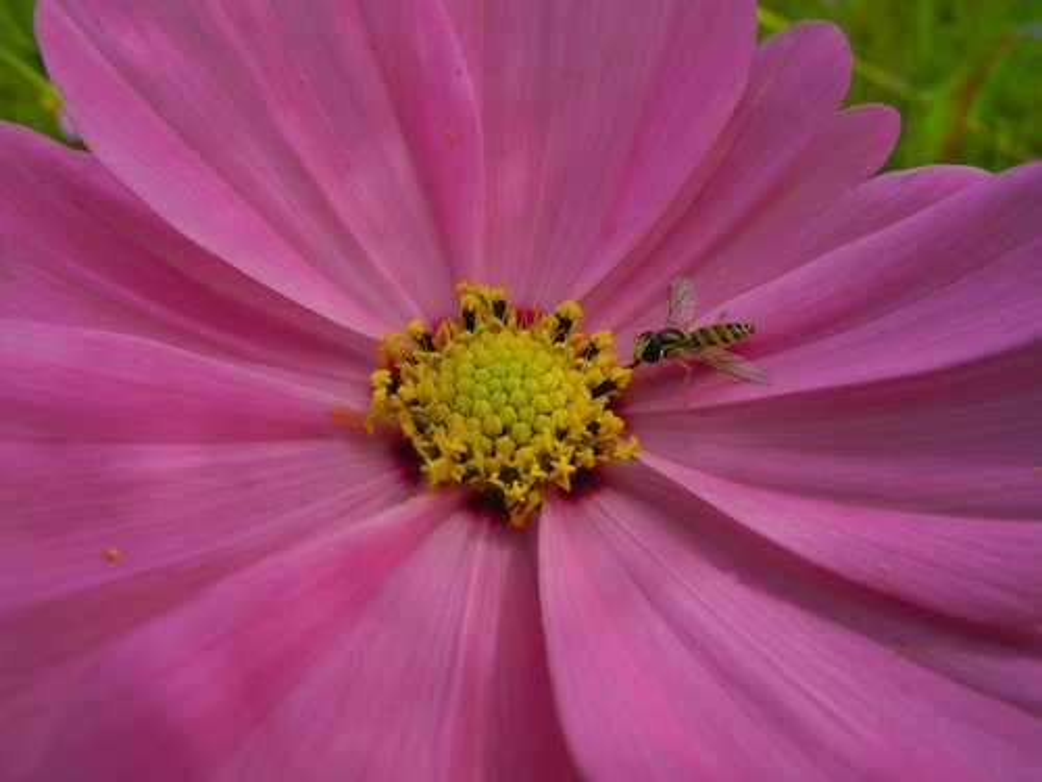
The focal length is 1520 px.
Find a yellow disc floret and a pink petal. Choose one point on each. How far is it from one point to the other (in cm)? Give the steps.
Yellow disc floret: at (503, 399), depth ≈ 9.4 cm
Pink petal: at (759, 178), depth ≈ 9.4 cm
Gap across the image ≈ 2.1 cm
Depth gap = 9.4 − 9.4 = 0.0 cm
Distance = √(gap across the image² + depth gap²) = √(2.1² + 0.0²) = 2.1 cm
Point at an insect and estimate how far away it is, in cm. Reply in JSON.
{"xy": [695, 338], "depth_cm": 9.1}
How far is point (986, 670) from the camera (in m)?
0.08
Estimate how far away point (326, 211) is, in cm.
9.4
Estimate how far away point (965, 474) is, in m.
0.09
